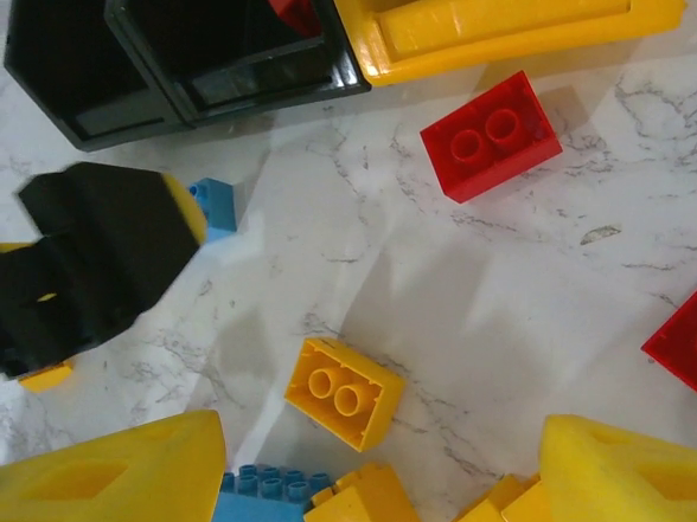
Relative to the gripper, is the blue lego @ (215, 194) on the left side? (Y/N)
Y

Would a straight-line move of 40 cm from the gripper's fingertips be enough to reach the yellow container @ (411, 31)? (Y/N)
Y

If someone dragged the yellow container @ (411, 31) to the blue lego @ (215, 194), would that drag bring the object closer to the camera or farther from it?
farther

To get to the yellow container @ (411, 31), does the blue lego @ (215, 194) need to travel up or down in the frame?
up

